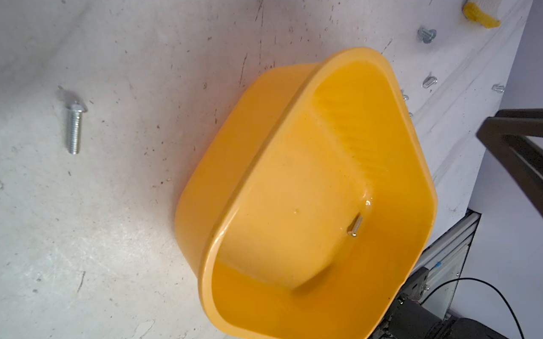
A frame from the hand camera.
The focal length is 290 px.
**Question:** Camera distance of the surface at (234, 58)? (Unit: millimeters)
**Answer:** 181 mm

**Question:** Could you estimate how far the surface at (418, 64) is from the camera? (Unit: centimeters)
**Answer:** 32.3 cm

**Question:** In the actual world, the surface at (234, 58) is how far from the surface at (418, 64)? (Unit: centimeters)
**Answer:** 22.3 cm

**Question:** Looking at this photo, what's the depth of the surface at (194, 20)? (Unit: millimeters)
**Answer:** 159 mm

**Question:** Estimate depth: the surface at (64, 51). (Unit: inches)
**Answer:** 4.8 in

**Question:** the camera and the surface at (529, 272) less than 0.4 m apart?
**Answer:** no

